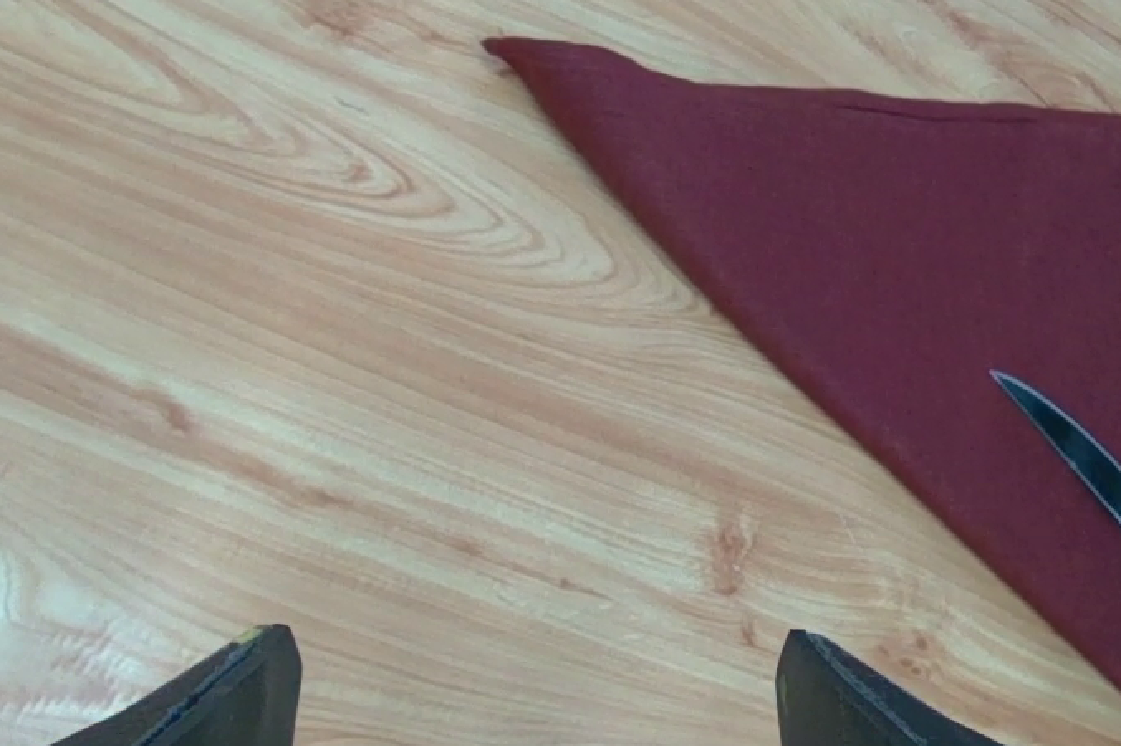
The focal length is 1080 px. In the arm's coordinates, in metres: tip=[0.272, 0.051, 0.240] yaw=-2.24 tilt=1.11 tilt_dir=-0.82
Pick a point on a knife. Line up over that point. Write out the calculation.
Knife: pixel (1118, 495)
Where the gripper would land: (346, 713)
Gap right in the picture ~ 0.334 m
Gap up in the picture ~ 0.100 m
Picture right, in the arm's axes = (cos(yaw), sin(yaw)) = (cos(-2.24), sin(-2.24)) = (-0.620, -0.784)
Picture up, in the arm's axes = (-sin(yaw), cos(yaw)) = (0.784, -0.620)
Move = gap right * picture right + gap up * picture up = 0.334 * (-0.620, -0.784) + 0.100 * (0.784, -0.620) = (-0.129, -0.324) m
Goal = tip + move = (0.272, 0.051) + (-0.129, -0.324) = (0.143, -0.273) m
Length of the move = sqrt((-0.129)**2 + (-0.324)**2) = 0.349 m
Lined up before moving (within 0.02 m)? 0.349 >= 0.02, so no
